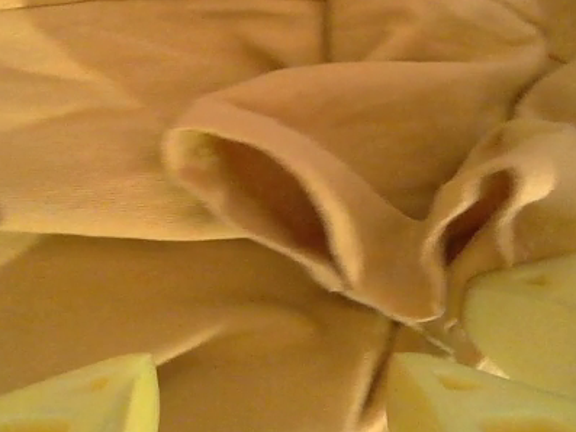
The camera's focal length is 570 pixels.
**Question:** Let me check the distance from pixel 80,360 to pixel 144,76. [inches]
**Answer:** ~2.7 inches

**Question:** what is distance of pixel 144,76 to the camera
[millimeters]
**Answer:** Depth: 141 millimeters.

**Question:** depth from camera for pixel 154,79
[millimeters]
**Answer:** I'd say 143 millimeters.

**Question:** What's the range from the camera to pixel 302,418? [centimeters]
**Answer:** Maybe 12.8 centimeters.

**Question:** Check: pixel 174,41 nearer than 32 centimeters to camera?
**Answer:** yes

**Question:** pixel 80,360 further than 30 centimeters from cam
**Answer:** no

